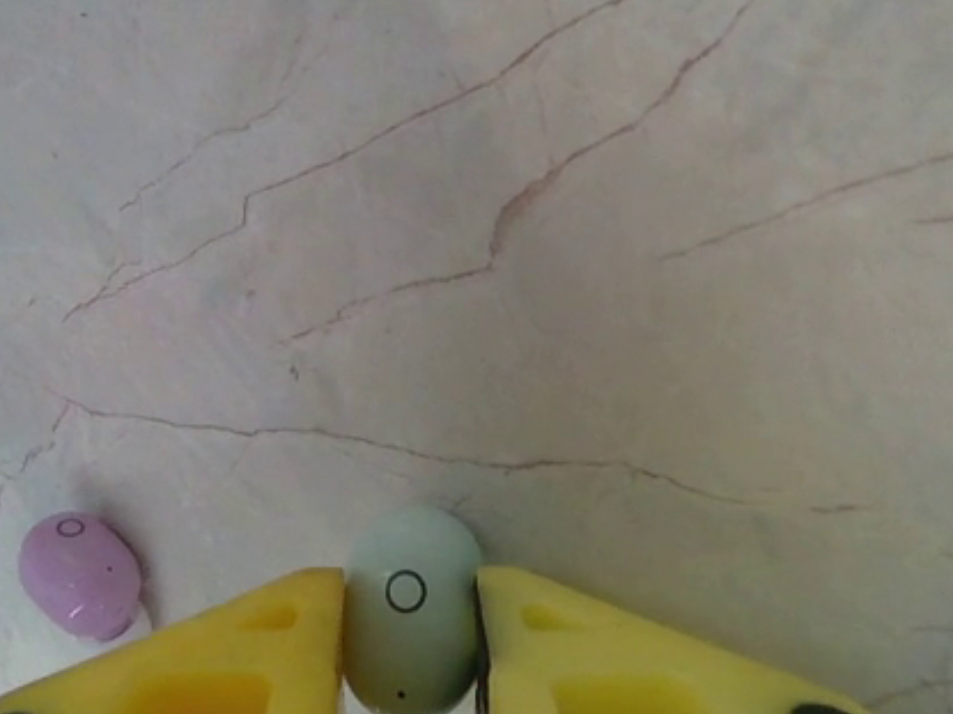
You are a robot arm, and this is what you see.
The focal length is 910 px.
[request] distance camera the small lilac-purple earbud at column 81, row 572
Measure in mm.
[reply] 140 millimeters.
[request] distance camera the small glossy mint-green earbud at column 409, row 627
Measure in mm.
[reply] 83 millimeters.
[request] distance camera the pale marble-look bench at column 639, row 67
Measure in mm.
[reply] 73 millimeters.
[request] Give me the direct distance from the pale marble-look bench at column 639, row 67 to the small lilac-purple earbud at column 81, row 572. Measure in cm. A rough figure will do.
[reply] Approximately 11 centimeters.
